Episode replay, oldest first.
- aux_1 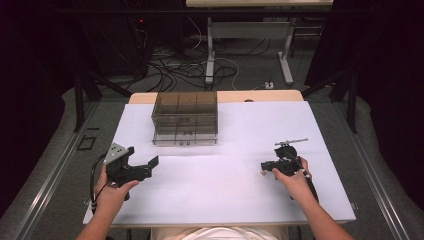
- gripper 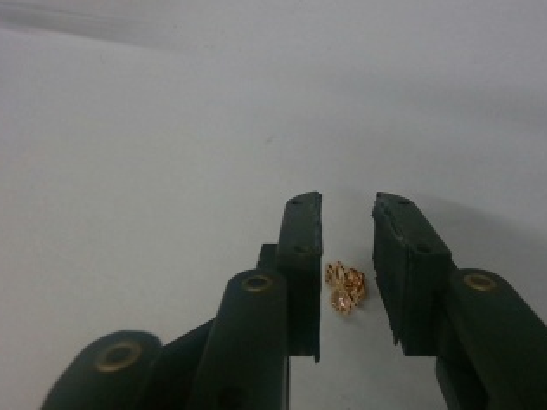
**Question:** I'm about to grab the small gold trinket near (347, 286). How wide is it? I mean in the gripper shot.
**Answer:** 0.5 in.

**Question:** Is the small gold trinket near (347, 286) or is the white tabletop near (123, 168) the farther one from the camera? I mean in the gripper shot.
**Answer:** The white tabletop.

